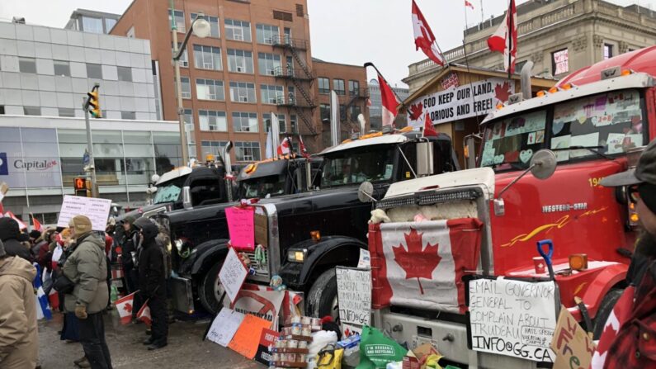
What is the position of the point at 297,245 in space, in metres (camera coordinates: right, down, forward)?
(-0.39, 0.79, 6.13)

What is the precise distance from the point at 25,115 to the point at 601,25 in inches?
1609

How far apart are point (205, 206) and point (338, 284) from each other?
4.34 metres

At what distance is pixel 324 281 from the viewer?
582 centimetres

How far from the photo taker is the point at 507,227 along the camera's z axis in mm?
3748

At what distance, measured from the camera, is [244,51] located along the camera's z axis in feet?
168

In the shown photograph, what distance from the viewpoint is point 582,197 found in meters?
3.97

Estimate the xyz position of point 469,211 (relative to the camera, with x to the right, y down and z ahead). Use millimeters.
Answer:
(1122, 215, 3752)

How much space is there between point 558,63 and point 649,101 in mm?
32502

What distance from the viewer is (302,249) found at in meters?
5.95

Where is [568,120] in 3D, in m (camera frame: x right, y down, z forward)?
(2.25, -0.60, 4.46)

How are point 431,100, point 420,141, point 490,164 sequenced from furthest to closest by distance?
point 431,100 → point 420,141 → point 490,164

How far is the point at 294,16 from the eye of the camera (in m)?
55.0

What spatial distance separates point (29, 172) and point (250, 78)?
2483 cm

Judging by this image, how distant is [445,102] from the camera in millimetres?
8641

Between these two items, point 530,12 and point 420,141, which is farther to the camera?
point 530,12

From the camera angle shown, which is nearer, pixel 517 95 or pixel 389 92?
pixel 517 95

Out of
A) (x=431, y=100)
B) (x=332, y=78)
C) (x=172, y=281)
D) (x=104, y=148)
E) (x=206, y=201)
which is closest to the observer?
(x=172, y=281)

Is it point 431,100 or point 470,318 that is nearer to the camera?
point 470,318

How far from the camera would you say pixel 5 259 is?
356cm

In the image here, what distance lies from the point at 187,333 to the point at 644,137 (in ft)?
21.3

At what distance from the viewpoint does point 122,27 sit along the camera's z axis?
54.2 metres

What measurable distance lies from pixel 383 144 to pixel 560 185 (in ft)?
10.4
